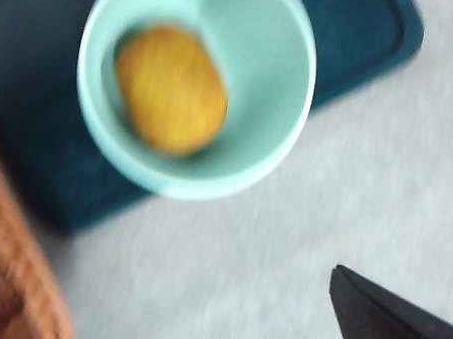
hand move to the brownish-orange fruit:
right by 3 mm, up by 27 mm, forward by 136 mm
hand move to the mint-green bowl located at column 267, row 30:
right by 57 mm, up by 55 mm, forward by 163 mm
